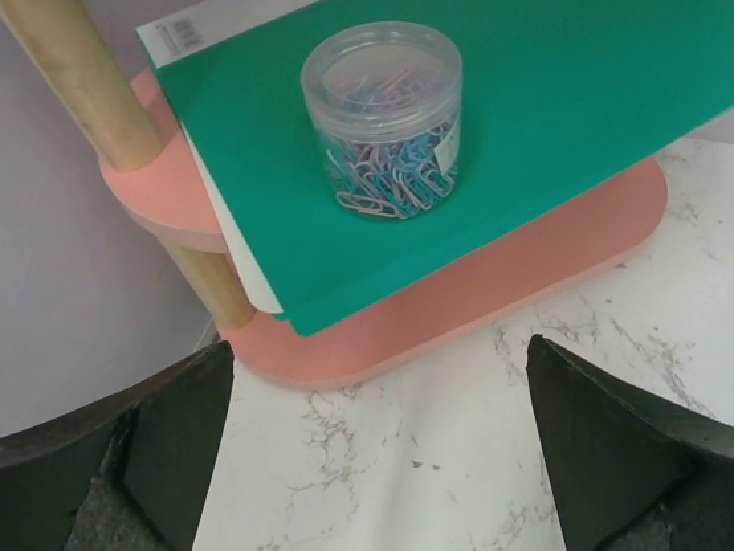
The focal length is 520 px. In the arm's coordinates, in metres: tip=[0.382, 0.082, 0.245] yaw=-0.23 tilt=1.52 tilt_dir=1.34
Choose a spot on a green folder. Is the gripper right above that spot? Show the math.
Green folder: at (549, 102)
Spot straight below the gripper: (413, 529)
Error right in the picture ≈ 0.078 m
Error up in the picture ≈ 0.140 m
Picture right, in the arm's axes = (cos(yaw), sin(yaw)) = (cos(-0.23), sin(-0.23)) = (0.974, -0.228)
Picture up, in the arm's axes = (-sin(yaw), cos(yaw)) = (0.228, 0.974)
Move = error right · picture right + error up · picture up = 0.078 · (0.974, -0.228) + 0.140 · (0.228, 0.974) = (0.108, 0.119) m
Goal = tip + move = (0.382, 0.082) + (0.108, 0.119) = (0.490, 0.201) m
Length of the move = √(0.108² + 0.119²) = 0.161 m
Lined up (within 0.02 m)? 0.161 ≥ 0.02, so no
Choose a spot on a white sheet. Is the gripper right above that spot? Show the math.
White sheet: at (259, 1)
Spot straight below the gripper: (413, 529)
Error right in the picture ≈ -0.074 m
Error up in the picture ≈ 0.253 m
Picture right, in the arm's axes = (cos(yaw), sin(yaw)) = (cos(-0.23), sin(-0.23)) = (0.974, -0.228)
Picture up, in the arm's axes = (-sin(yaw), cos(yaw)) = (0.228, 0.974)
Move = error right · picture right + error up · picture up = -0.074 · (0.974, -0.228) + 0.253 · (0.228, 0.974) = (-0.014, 0.263) m
Goal = tip + move = (0.382, 0.082) + (-0.014, 0.263) = (0.368, 0.345) m
Length of the move = √((-0.014)² + 0.263²) = 0.263 m
Lined up (within 0.02 m)? 0.263 ≥ 0.02, so no
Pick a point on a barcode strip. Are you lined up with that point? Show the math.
Barcode strip: at (184, 32)
Spot straight below the gripper: (413, 529)
Error right in the picture ≈ -0.115 m
Error up in the picture ≈ 0.227 m
Picture right, in the arm's axes = (cos(yaw), sin(yaw)) = (cos(-0.23), sin(-0.23)) = (0.974, -0.228)
Picture up, in the arm's axes = (-sin(yaw), cos(yaw)) = (0.228, 0.974)
Move = error right · picture right + error up · picture up = -0.115 · (0.974, -0.228) + 0.227 · (0.228, 0.974) = (-0.060, 0.247) m
Goal = tip + move = (0.382, 0.082) + (-0.060, 0.247) = (0.322, 0.329) m
Length of the move = √((-0.060)² + 0.247²) = 0.254 m
Lined up (within 0.02 m)? 0.254 ≥ 0.02, so no
